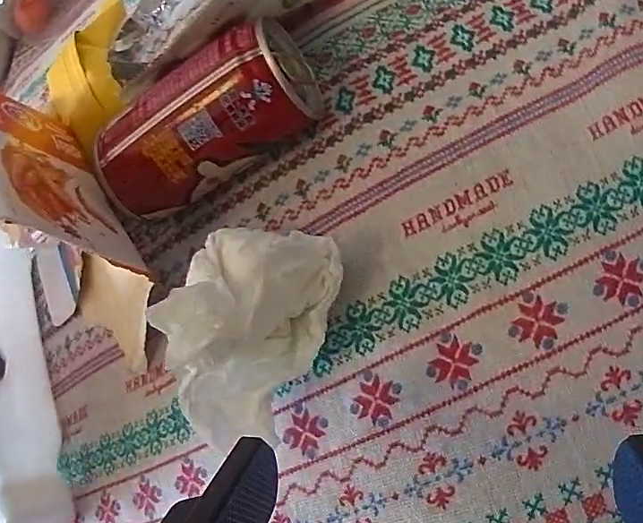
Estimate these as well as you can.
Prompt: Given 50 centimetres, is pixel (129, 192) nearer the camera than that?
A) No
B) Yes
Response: B) Yes

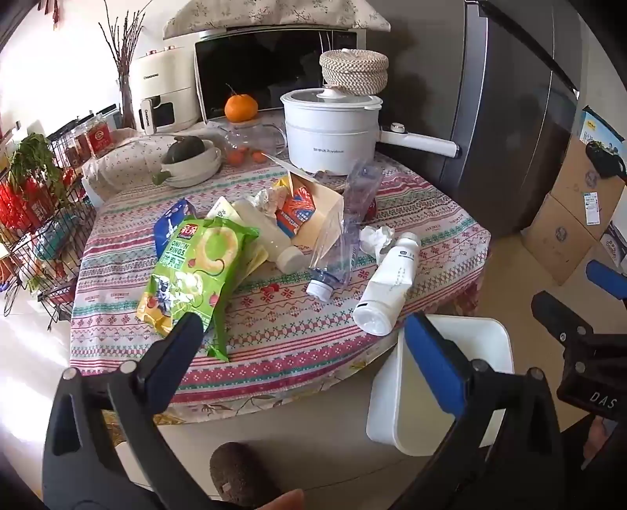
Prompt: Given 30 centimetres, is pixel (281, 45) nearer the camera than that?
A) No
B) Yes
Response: A) No

